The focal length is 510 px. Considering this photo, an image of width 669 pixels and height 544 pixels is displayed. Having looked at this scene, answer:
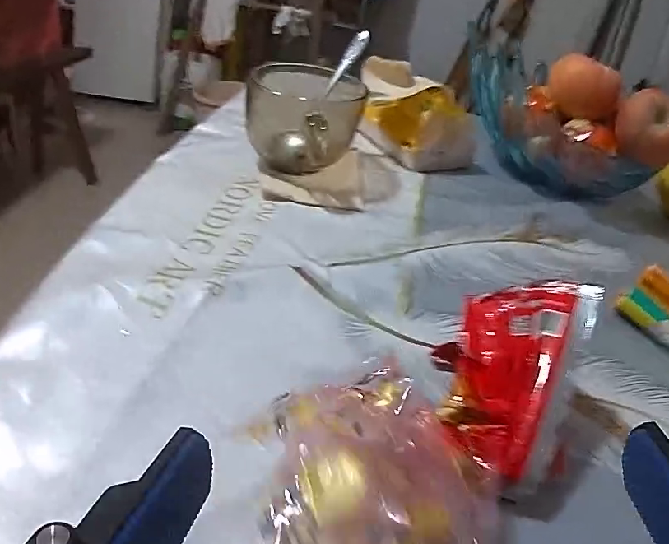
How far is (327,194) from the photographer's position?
40.9cm

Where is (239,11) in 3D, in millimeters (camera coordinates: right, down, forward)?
(-450, -1119, 1977)

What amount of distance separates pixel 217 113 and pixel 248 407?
386mm

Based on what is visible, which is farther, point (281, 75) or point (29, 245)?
point (29, 245)

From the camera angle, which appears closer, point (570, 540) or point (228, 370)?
point (570, 540)

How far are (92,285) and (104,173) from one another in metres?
1.77

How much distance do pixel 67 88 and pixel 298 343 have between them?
5.766 ft

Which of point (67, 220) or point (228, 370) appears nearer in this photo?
point (228, 370)

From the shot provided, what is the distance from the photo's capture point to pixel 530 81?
488 mm

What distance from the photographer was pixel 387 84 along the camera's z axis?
500mm

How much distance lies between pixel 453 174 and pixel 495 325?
28.9 centimetres

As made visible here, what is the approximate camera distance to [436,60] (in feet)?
8.46

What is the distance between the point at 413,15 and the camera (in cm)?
243.7

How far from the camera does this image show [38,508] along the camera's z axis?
0.17 m

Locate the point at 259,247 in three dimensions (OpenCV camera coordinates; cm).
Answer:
(-5.1, -1.7, 34.3)

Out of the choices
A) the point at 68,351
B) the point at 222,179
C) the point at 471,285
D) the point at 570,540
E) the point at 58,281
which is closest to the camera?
the point at 570,540

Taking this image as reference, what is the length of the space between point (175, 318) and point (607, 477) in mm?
250

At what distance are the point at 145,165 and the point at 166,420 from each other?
6.273 feet

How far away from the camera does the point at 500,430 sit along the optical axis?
0.22 metres

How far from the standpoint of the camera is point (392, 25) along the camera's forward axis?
2.46m

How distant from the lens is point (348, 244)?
1.185ft

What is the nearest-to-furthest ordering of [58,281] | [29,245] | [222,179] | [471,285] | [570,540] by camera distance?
[570,540] < [58,281] < [471,285] < [222,179] < [29,245]

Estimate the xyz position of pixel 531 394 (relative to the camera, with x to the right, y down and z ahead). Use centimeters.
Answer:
(8.9, 5.6, 21.4)
